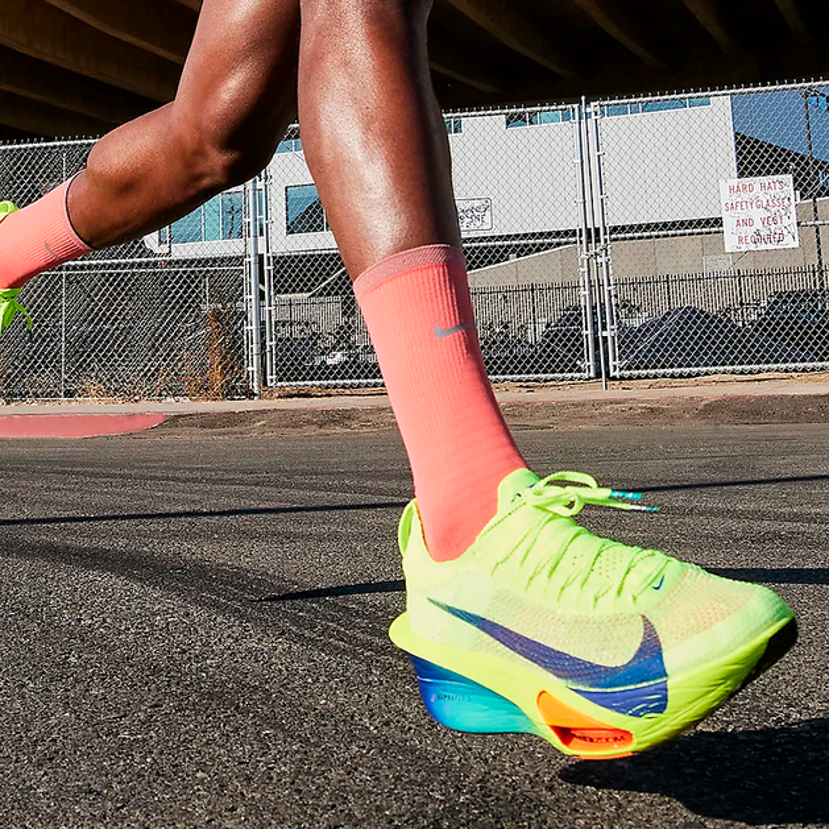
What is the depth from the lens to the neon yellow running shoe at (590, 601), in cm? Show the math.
Opposite edges: (390, 624), (795, 624)
True size across the line of sight ≈ 34.7 cm
Size in the image = 795 - 390 = 405 px
Focal length ≈ 1160 px
Distance from the camera = focal length × true size / size in the image = 1160 × 34.7 / 405 = 99.4 cm
